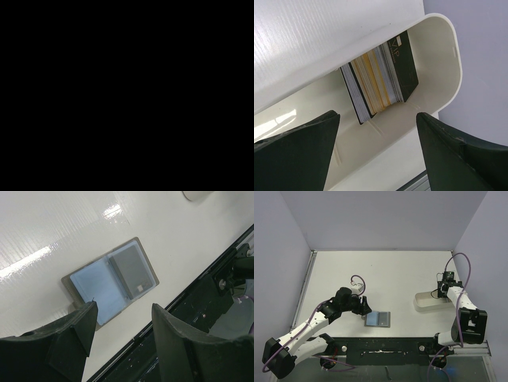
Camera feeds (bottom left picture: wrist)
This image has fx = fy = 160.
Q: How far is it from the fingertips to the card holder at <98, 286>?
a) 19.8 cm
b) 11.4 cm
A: b)
